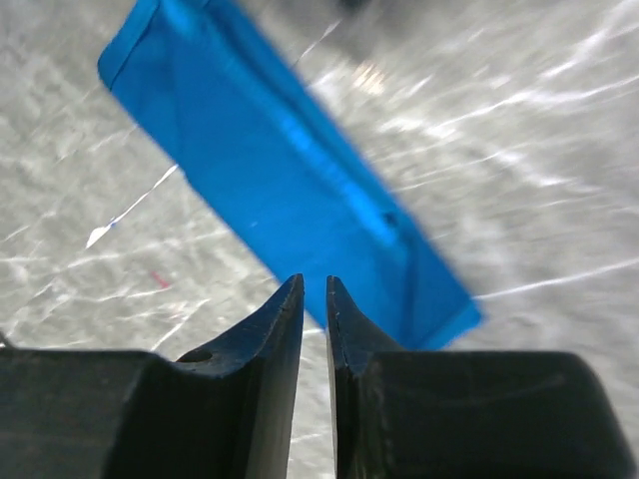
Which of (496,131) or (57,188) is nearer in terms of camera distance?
(496,131)

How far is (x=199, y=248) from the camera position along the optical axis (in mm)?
250

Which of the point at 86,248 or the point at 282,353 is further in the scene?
the point at 86,248

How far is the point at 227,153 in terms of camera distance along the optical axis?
23.3 cm

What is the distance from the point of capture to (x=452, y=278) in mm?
234

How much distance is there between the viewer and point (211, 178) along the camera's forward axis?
238 millimetres

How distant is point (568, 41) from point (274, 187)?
6.88 inches

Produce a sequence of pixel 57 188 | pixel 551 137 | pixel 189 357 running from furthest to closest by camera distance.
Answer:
pixel 57 188 → pixel 551 137 → pixel 189 357

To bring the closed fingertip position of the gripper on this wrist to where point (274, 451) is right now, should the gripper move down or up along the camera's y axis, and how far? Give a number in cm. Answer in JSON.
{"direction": "down", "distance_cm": 2.6}

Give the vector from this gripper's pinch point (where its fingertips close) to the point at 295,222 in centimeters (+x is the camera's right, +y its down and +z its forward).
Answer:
(-1.4, -2.8, 8.8)

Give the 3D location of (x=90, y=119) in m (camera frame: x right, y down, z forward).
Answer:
(-0.147, -0.073, 0.241)

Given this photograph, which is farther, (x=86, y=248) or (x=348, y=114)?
(x=86, y=248)

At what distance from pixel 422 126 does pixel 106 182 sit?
7.80 inches

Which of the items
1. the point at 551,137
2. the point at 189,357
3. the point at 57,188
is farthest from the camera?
the point at 57,188

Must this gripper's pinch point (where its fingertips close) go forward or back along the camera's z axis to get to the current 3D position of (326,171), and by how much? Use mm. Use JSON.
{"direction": "forward", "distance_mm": 80}

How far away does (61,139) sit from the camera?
0.807 feet

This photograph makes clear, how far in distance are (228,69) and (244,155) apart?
4.9 centimetres

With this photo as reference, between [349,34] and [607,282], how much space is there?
20.3cm

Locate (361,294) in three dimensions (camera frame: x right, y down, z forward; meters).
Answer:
(0.021, 0.035, 0.242)

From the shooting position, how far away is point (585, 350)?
0.234 m

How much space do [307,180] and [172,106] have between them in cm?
9.1

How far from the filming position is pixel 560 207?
218 mm

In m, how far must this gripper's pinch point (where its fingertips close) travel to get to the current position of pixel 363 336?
0.063

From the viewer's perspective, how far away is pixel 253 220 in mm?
240

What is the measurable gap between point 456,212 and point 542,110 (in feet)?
0.228

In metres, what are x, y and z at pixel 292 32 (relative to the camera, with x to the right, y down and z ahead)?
(-0.019, -0.113, 0.215)

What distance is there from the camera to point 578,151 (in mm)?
211
